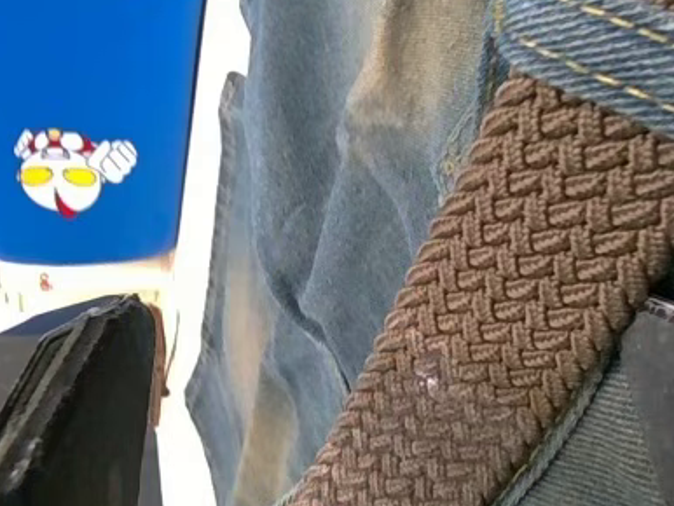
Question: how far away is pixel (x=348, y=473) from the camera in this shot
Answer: About 4.8 inches from the camera.

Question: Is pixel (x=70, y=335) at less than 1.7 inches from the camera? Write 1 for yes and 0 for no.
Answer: 0

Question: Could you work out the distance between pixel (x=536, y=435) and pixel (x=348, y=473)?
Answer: About 1.4 inches apart.

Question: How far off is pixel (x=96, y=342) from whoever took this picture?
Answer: Roughly 2.9 inches.

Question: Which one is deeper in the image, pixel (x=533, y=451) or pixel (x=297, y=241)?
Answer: That's pixel (x=297, y=241).

